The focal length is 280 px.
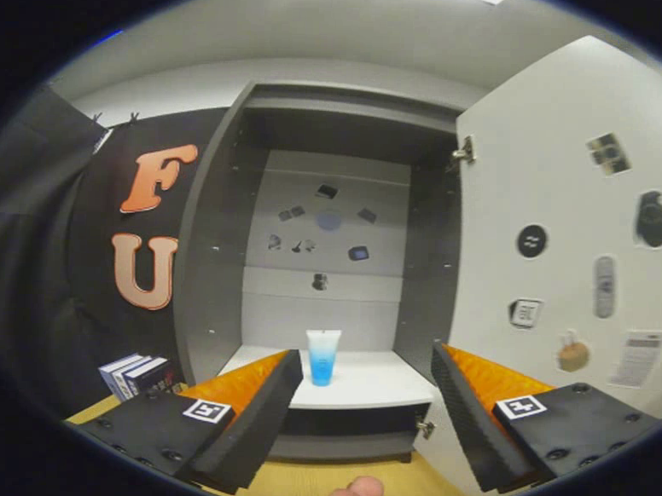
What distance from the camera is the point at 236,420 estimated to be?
0.07 metres

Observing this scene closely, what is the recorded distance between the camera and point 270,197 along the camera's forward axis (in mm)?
732

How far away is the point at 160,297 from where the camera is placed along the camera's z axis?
78.4 centimetres

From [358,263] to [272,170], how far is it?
0.38m

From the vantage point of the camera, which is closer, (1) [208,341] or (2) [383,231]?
(1) [208,341]

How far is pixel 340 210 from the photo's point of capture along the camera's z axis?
73.8cm

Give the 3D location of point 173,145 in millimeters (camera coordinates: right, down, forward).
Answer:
(-598, -437, 858)

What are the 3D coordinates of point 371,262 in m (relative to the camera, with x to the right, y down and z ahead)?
(0.106, 0.045, 0.731)

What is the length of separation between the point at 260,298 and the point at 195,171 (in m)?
0.54

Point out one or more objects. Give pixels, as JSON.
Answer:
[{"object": "cabinet", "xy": [216, 264]}, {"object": "pale bottom shelf", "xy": [368, 383]}, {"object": "printed sheet", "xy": [638, 359]}, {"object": "yellowish floor", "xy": [327, 481]}]

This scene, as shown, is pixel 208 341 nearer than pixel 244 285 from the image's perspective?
Yes

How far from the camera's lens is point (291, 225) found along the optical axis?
28.67 inches

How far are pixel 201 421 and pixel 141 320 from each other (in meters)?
0.97

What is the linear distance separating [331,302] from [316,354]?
26.1cm

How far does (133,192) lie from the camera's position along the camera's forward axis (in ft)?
2.68

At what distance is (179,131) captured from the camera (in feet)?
2.86

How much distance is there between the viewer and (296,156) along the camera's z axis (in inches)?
29.21
